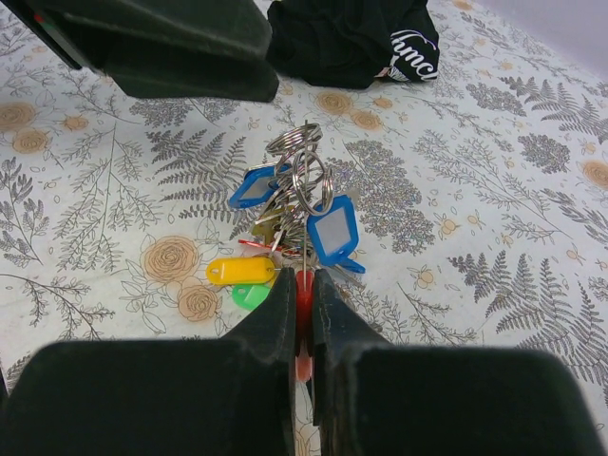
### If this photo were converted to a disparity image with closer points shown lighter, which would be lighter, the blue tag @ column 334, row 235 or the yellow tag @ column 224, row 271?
the blue tag

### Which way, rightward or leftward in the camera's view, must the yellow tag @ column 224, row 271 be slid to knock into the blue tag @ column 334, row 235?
rightward

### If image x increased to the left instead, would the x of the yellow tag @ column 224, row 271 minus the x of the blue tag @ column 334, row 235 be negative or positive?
positive

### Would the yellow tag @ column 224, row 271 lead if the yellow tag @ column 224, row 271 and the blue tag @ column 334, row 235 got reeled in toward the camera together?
no

